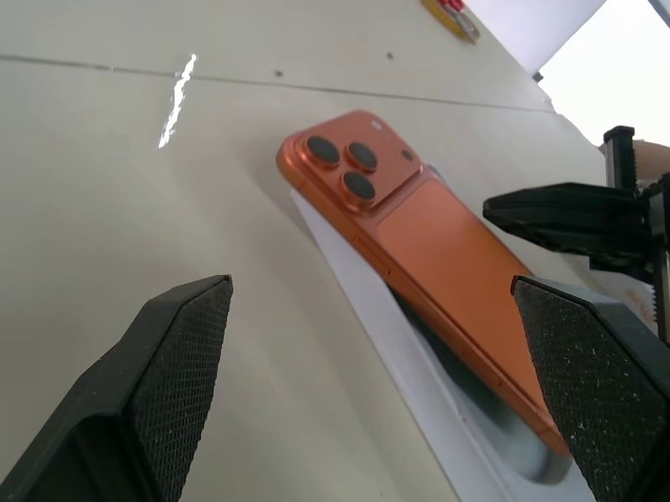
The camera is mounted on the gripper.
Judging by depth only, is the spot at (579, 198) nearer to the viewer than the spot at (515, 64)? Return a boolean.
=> true
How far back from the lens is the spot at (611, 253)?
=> I'd say 19.5 cm.
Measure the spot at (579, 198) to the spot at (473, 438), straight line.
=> Around 11.9 cm, point to point.
